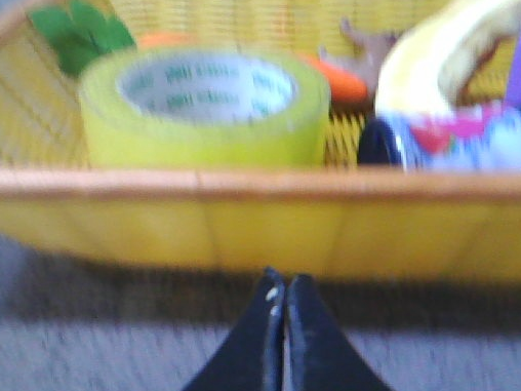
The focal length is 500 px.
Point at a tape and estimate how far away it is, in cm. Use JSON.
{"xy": [168, 107], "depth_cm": 26.5}
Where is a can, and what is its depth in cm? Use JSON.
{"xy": [496, 135], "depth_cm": 21.5}
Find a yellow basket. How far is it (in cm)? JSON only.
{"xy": [342, 221], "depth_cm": 16.3}
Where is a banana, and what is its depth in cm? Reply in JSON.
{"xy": [433, 61], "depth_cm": 29.5}
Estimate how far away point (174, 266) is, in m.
0.202
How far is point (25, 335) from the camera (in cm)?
18.5
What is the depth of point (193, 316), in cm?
19.7
